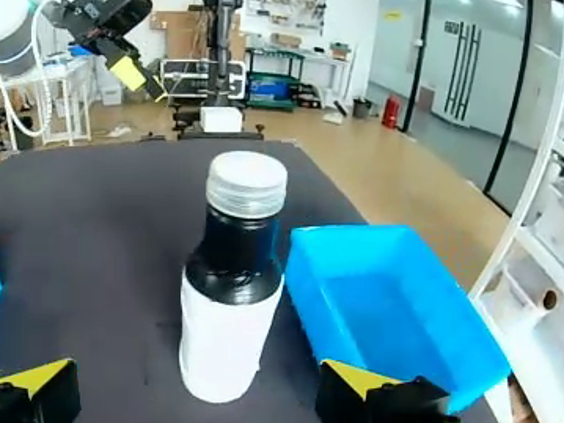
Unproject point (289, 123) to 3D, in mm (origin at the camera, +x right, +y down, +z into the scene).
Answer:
(110, -973, 3611)

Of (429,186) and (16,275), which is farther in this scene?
(429,186)

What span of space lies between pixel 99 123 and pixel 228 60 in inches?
59.85

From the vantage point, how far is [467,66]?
328.0 centimetres

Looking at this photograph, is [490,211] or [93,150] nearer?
[93,150]

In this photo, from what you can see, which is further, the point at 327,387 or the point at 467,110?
the point at 467,110

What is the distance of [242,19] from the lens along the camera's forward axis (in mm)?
3884

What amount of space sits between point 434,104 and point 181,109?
10.408ft

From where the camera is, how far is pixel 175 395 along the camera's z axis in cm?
23.7

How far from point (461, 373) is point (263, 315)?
0.253 meters

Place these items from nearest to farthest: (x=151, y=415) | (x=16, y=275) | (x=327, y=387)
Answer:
(x=327, y=387)
(x=151, y=415)
(x=16, y=275)

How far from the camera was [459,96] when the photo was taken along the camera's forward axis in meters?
3.512

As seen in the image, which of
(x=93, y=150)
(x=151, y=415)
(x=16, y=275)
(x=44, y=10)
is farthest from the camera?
(x=93, y=150)

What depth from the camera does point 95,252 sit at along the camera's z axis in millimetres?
363

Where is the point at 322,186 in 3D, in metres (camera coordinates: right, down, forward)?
(0.077, -0.048, 0.622)

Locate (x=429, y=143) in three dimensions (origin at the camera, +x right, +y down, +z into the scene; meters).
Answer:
(1.984, -0.920, 4.058)

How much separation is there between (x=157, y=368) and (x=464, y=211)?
9.502 feet

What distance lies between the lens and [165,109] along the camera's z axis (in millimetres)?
3453

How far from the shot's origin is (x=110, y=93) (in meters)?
3.464

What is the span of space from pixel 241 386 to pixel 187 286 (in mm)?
112

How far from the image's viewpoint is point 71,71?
173.7 cm

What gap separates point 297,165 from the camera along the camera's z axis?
0.683 m

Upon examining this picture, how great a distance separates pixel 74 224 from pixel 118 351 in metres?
0.230
